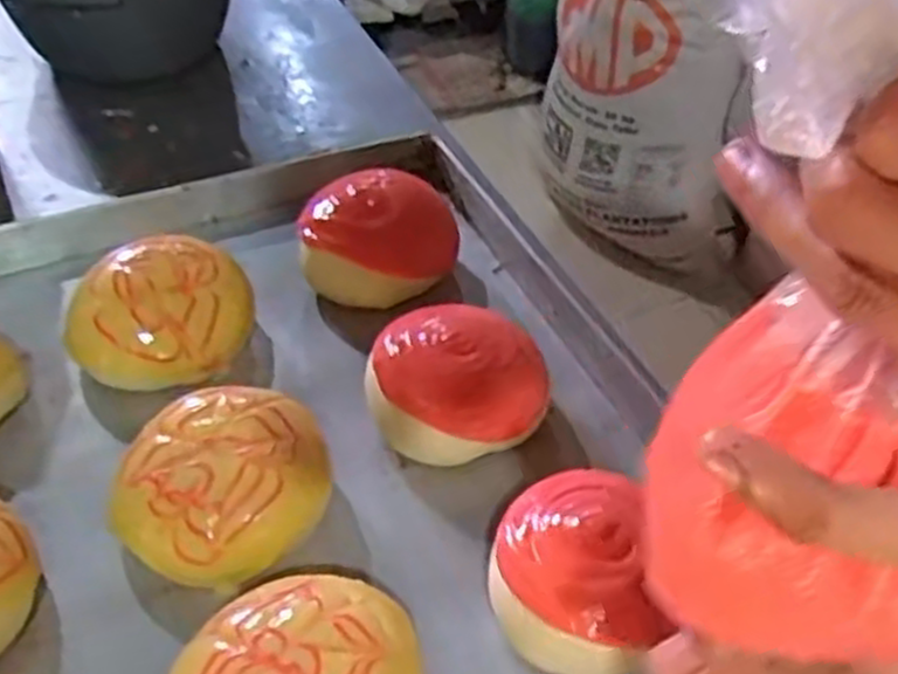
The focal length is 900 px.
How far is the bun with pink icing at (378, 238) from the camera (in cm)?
56.5
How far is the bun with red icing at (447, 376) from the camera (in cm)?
48.1
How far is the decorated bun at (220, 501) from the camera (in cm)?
43.5
